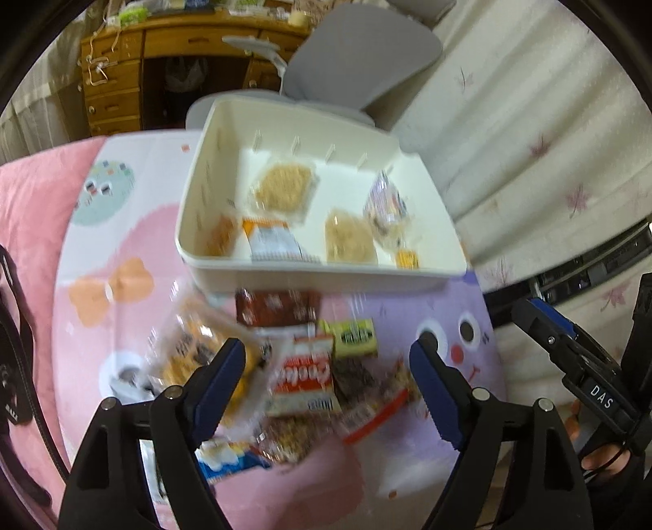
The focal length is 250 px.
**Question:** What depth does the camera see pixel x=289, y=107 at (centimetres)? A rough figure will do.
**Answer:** 28 centimetres.

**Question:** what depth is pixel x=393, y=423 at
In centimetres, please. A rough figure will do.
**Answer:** 25 centimetres.

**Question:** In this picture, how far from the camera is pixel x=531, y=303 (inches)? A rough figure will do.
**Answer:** 5 inches.

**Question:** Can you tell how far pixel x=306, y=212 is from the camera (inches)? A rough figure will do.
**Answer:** 13 inches.

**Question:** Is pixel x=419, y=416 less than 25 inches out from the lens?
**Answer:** Yes.

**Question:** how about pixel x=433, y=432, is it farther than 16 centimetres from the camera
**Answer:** Yes.

